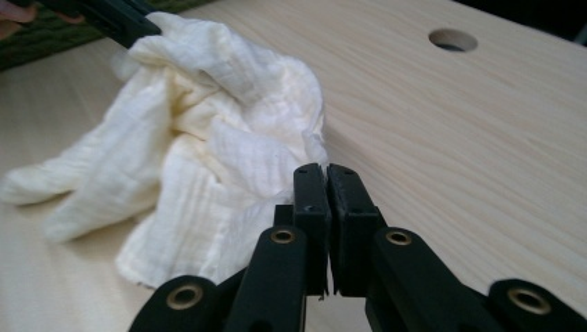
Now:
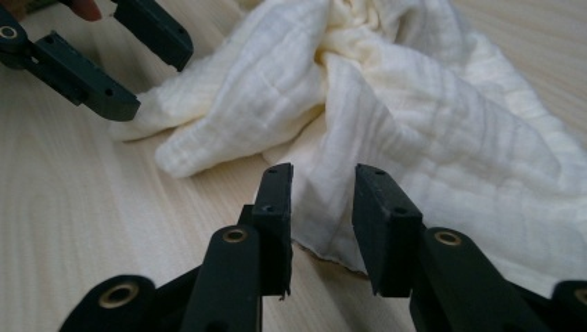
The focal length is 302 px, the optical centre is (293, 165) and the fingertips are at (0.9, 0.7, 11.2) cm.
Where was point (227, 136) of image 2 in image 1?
[91, 211]
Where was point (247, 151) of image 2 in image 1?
[111, 220]
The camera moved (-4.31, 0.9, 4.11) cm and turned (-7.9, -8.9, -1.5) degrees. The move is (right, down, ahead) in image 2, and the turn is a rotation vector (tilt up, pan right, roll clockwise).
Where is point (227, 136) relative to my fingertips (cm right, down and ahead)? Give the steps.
Same point in image 1: (91, 211)
Lens distortion: small
Corrected for the turn = (91, 211) rotated by (7.9, 8.9, 1.5) degrees = (154, 163)
Disparity in x = 154 - 227 = -73 px
Pixels from centre = 154 - 293 = -139 px
Depth = (focal length · move right - pixels from centre · move ahead) / disparity = (302 · (-4.31) - (-139) · 4.11) / (-73) = (-1301.62 - (-571.29)) / (-73) = -730.33 / (-73) = 10.0 cm
Right of the camera = (x - centre x) · depth / focal length = (227 - 293) · 10.0 / 302 = -2.2 cm
Down from the camera = (y - centre y) · depth / focal length = (136 - 165) · 10.0 / 302 = -1.0 cm
Offset = (right, down, depth) - fingertips = (-2.2, -1.0, 10.0) - (0.9, 0.7, 11.2) = (-3.1, -1.7, -1.2) cm
Is that point where the fingertips would close? no
